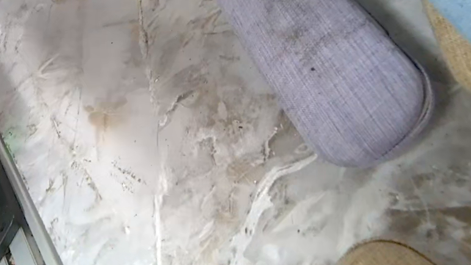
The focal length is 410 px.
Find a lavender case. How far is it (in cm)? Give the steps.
Position in the image: (322, 53)
Opposite edges: (275, 95), (363, 9)
Size in the image = √((363 − 275)² + (95 − 9)²) = 123 px
Actual size ≈ 5.9 cm
Depth = focal length × actual size ÷ size in the image = 410 × 5.9 ÷ 123 = 19.7 cm
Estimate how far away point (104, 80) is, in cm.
37.4
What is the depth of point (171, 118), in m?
0.304
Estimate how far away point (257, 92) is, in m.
0.264
